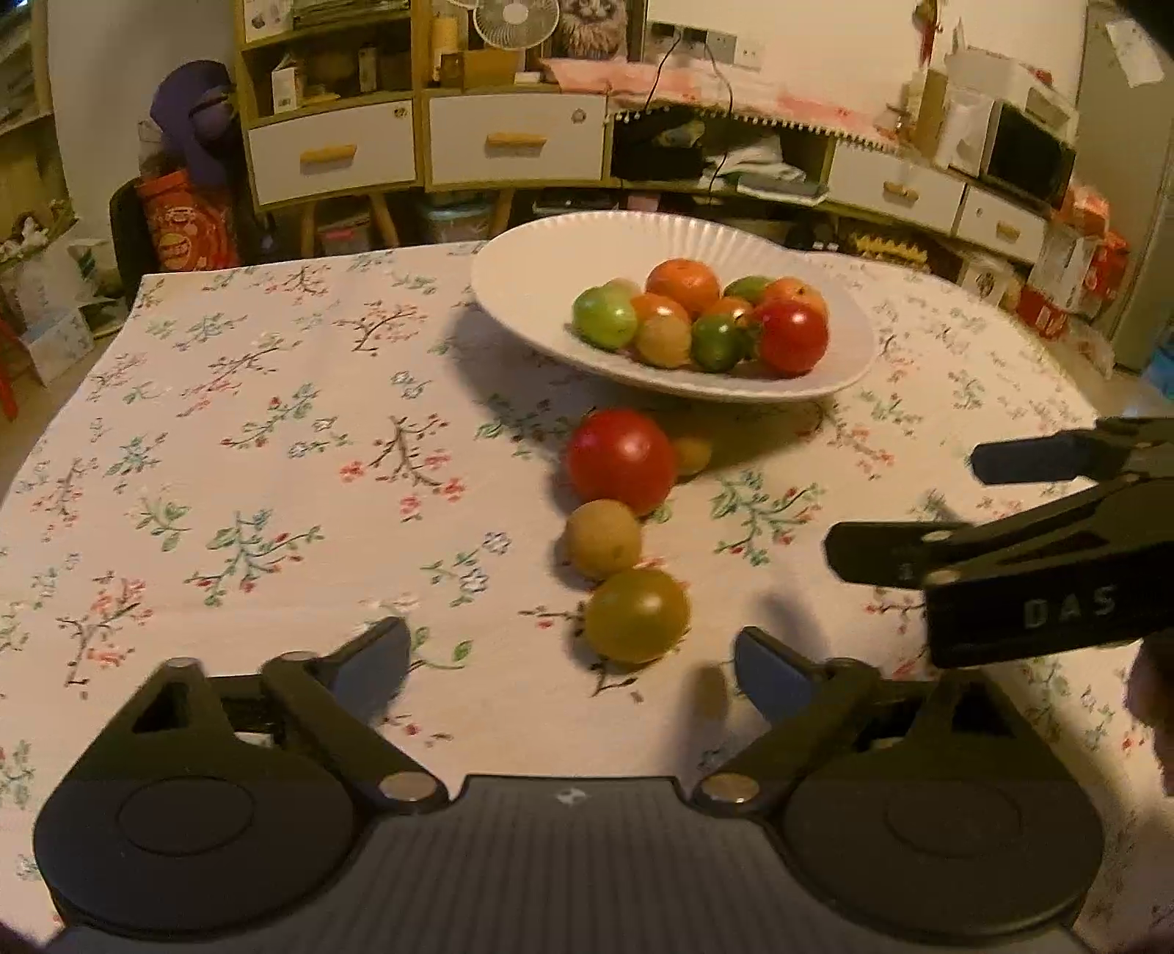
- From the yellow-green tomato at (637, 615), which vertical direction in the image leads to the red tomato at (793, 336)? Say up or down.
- Up
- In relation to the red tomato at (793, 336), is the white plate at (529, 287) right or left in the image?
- Left
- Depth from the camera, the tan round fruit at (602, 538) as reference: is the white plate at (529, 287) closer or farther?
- Farther
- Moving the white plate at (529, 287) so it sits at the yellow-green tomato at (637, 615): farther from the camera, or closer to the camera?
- Closer
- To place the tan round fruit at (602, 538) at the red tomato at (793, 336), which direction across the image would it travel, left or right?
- Right
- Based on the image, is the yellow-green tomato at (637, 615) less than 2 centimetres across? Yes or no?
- No
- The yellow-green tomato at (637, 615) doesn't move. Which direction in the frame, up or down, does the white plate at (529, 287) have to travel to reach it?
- Down
